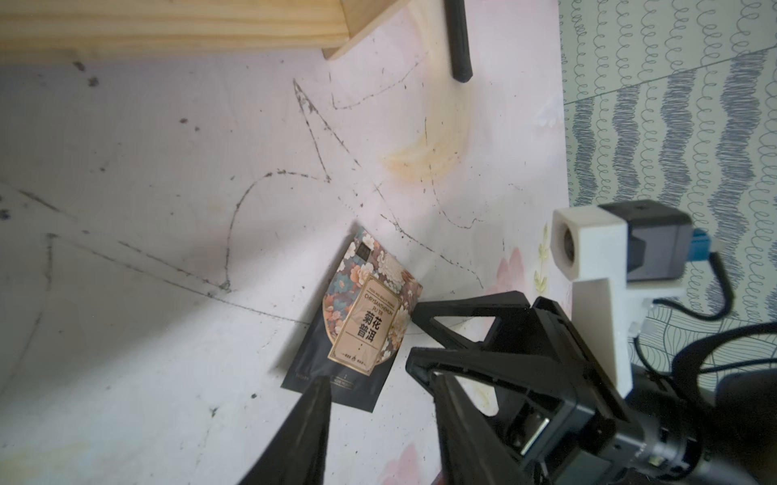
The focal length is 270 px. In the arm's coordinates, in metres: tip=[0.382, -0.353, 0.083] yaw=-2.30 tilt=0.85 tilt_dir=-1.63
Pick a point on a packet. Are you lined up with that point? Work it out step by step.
Packet: pixel (354, 334)
Spot straight below the gripper: (301, 340)
Error right in the picture ≈ 0.032 m
Error up in the picture ≈ -0.003 m
Picture right, in the arm's axes = (cos(yaw), sin(yaw)) = (cos(-2.30), sin(-2.30)) = (-0.666, -0.746)
Picture up, in the arm's axes = (-sin(yaw), cos(yaw)) = (0.746, -0.666)
Move = error right · picture right + error up · picture up = 0.032 · (-0.666, -0.746) + (-0.003) · (0.746, -0.666) = (-0.024, -0.022) m
Goal = tip + move = (0.382, -0.353) + (-0.024, -0.022) = (0.358, -0.375) m
Length of the move = √((-0.024)² + (-0.022)²) = 0.033 m
Lined up (within 0.02 m)? 0.033 ≥ 0.02, so no
